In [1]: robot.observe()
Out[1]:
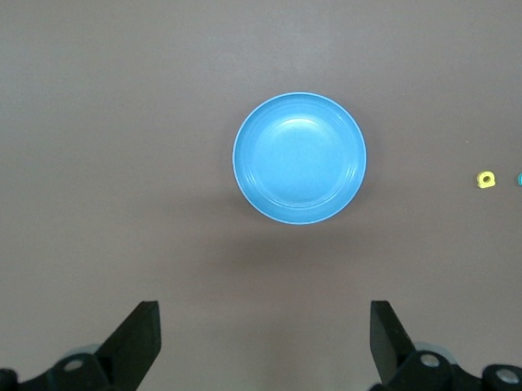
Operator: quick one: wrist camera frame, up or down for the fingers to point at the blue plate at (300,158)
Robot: Up
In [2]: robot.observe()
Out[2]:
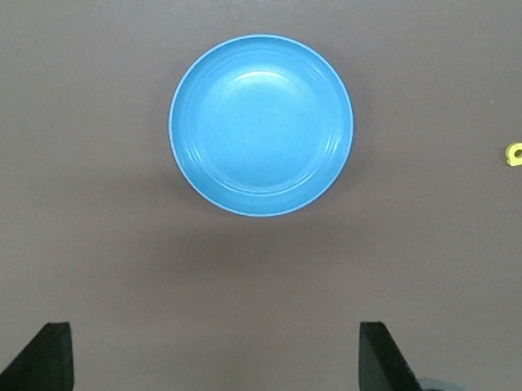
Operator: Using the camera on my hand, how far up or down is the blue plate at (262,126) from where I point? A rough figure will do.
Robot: Up 5 centimetres
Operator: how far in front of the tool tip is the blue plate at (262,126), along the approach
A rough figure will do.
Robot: ~38 centimetres
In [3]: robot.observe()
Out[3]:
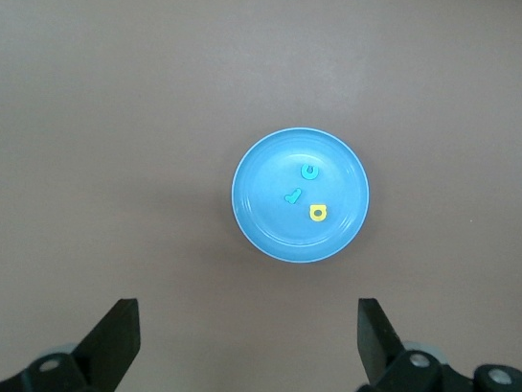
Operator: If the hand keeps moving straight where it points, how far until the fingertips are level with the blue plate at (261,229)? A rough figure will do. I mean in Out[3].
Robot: ~39 centimetres
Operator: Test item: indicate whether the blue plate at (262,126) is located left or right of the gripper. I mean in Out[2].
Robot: Right
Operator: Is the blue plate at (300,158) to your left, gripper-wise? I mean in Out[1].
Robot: No
